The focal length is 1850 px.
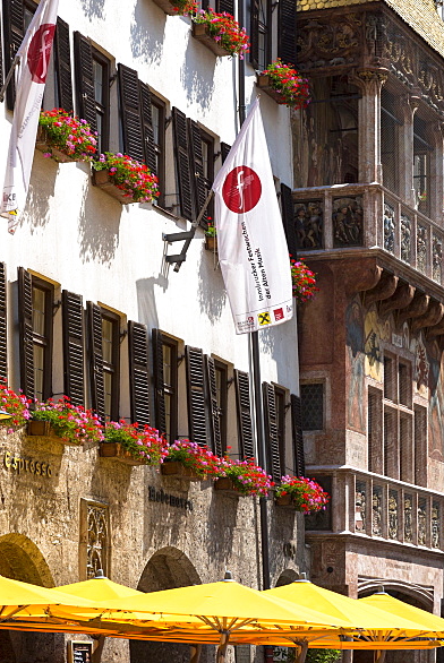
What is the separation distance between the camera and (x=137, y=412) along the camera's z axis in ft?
75.6

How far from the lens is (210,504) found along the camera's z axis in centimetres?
2546

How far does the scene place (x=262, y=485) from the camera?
25987mm

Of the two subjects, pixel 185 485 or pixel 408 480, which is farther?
pixel 408 480

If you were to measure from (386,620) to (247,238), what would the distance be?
664cm

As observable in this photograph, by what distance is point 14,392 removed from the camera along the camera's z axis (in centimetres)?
1930

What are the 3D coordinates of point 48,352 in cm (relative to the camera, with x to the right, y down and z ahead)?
(-197, 24, 2108)

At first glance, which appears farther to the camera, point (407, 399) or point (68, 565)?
point (407, 399)

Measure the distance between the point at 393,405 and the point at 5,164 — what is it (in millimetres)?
13527

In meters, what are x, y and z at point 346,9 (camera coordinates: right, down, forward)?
(2.00, -5.19, 29.77)

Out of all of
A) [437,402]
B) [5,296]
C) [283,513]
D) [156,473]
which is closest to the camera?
[5,296]

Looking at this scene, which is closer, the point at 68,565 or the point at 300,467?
the point at 68,565

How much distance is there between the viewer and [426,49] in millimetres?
31807

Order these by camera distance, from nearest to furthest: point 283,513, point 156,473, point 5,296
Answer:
point 5,296
point 156,473
point 283,513

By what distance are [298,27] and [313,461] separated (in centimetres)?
710

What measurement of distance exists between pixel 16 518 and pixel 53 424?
42.9 inches

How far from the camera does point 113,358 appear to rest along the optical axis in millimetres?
23015

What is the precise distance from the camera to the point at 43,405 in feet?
66.3

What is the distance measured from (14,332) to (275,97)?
413 inches

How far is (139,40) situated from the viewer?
24.4 metres

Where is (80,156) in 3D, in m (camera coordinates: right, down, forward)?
(-1.62, -2.01, 21.26)

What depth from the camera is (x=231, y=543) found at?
26199 mm

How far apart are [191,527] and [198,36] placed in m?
7.02
